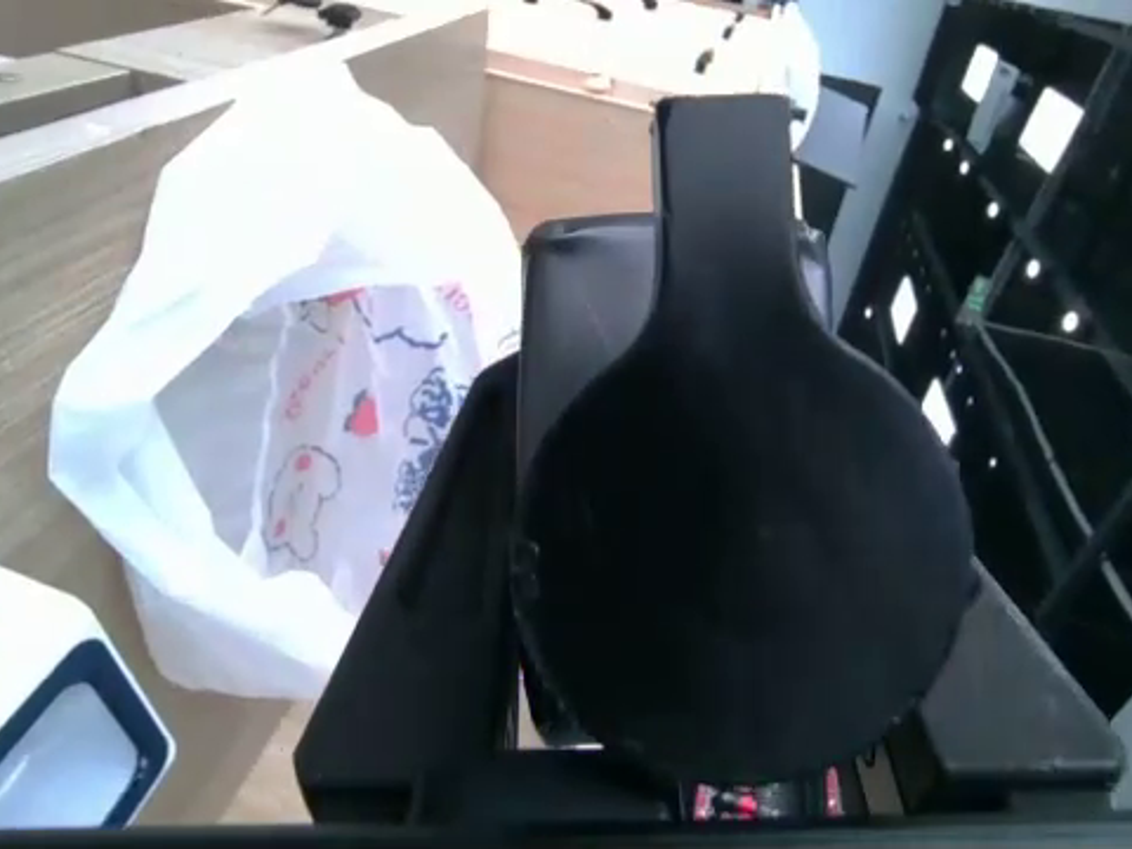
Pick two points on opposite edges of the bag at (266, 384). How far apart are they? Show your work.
True span ≈ 26.6 cm
Opposite edges: (139, 612), (412, 127)
Apparent span = √((412 − 139)² + (612 − 127)²) = 557 px
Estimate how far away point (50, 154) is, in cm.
27.8
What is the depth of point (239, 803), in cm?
56.9
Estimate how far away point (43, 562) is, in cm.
32.4
